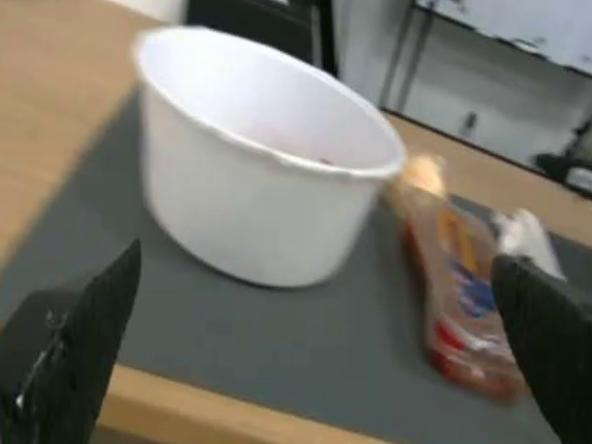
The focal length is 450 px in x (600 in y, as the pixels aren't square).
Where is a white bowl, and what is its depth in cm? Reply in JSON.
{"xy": [268, 159], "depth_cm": 28.8}
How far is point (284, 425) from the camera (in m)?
0.273
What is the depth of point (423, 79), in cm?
307.6
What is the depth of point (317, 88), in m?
0.468
